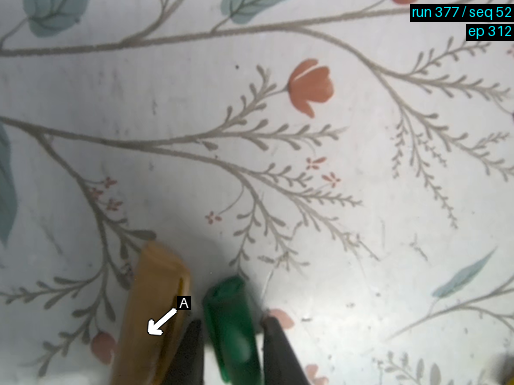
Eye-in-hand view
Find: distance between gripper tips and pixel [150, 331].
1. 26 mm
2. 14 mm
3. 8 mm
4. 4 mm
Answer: 1
